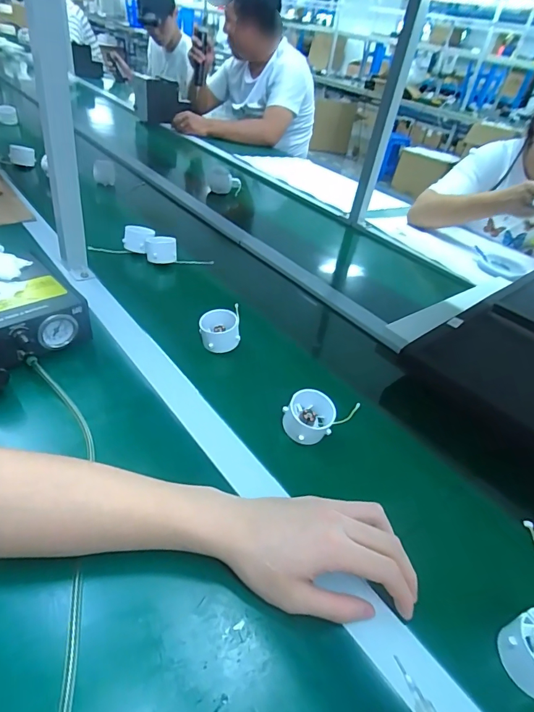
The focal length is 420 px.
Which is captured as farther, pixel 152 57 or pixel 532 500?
pixel 152 57

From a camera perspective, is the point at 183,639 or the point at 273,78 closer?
the point at 183,639

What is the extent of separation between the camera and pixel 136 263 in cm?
74.8

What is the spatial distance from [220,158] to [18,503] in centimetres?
136.5

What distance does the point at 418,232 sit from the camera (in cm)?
107.6

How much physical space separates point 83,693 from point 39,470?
0.489ft

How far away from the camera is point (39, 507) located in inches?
11.88

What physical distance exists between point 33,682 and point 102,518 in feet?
0.339

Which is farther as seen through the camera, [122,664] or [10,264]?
[10,264]

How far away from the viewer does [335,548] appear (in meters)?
0.304

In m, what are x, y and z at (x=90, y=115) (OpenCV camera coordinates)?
(-0.771, -1.050, 1.830)

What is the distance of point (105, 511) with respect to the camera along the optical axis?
1.015 feet

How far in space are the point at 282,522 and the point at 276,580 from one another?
0.040 meters

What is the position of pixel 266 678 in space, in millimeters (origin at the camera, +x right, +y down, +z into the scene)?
(0, 220, 286)

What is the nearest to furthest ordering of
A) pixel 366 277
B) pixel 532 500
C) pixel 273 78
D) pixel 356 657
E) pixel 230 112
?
pixel 356 657, pixel 532 500, pixel 366 277, pixel 273 78, pixel 230 112

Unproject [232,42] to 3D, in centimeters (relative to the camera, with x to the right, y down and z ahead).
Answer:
(-14.3, -130.3, 174.2)

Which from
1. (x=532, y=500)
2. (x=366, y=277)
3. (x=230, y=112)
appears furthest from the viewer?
(x=230, y=112)

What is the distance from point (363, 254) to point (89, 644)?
97.6 cm

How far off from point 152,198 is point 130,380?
71.9cm

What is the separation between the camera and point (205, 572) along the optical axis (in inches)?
12.83

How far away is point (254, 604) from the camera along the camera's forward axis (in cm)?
31.6

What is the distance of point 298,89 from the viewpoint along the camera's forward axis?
1571 millimetres

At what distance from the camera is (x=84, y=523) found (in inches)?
12.15
